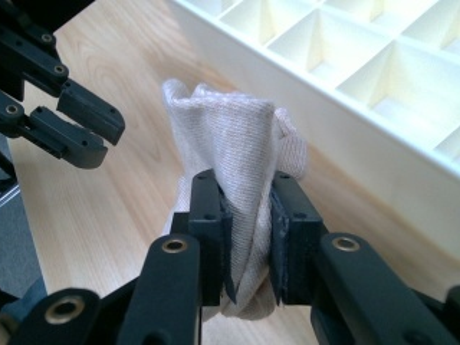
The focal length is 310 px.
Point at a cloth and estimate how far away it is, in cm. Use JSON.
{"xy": [237, 140], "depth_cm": 8.5}
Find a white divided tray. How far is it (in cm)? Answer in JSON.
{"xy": [390, 72], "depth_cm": 18.9}
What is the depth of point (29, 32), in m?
0.17
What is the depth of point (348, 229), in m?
0.18
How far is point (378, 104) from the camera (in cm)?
20.7
